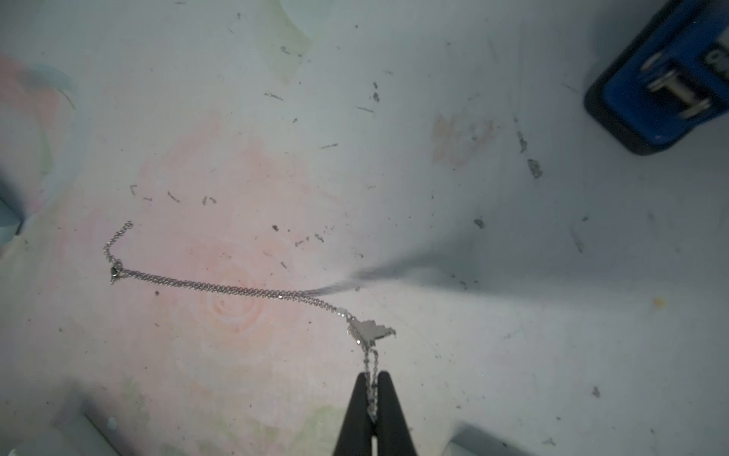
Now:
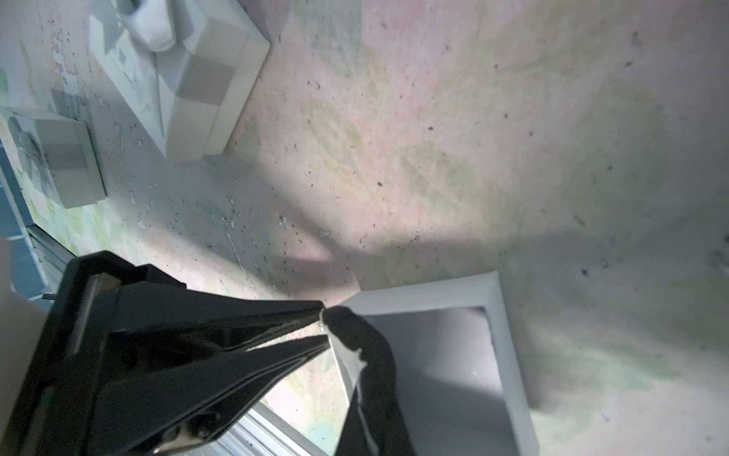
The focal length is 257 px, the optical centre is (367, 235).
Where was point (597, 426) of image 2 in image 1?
out of view
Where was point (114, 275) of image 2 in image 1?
moved
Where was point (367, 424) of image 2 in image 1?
on the gripper
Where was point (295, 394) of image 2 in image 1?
out of view
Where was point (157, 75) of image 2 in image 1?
out of view
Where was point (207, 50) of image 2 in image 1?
out of view
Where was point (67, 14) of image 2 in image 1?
out of view
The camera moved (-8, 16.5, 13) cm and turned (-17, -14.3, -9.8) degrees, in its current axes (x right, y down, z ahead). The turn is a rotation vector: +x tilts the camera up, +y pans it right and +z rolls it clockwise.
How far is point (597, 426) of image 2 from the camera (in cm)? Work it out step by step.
Match in image 1: out of view, so can't triangulate
Depth by eye ~ 10.5 cm
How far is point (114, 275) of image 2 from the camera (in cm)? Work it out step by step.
Match in image 1: it moved, so can't triangulate
Depth by eye ~ 10.4 cm
